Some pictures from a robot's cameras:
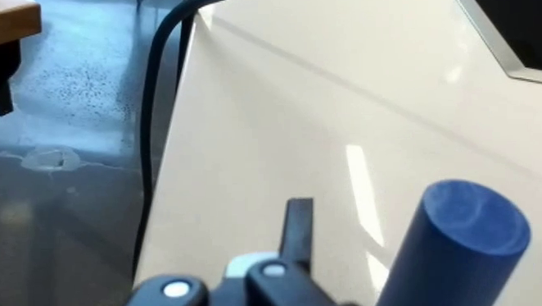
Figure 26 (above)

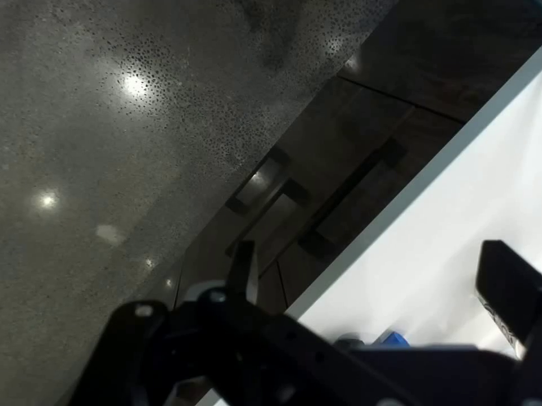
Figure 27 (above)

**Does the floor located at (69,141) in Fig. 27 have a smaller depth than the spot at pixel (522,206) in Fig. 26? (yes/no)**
no

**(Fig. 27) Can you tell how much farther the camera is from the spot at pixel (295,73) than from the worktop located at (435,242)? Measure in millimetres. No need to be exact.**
735

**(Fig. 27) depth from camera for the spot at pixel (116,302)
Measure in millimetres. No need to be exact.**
1519

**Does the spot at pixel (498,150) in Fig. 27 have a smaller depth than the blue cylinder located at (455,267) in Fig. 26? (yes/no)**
no

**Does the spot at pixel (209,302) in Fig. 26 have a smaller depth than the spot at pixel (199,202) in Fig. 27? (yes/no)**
yes

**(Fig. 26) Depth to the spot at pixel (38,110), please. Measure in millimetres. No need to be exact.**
1578

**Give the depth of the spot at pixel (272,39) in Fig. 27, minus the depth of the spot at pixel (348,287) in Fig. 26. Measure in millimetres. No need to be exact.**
1026

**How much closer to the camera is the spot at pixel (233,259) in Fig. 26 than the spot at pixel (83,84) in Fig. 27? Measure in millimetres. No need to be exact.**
1032

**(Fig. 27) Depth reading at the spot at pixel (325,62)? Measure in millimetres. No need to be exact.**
1274

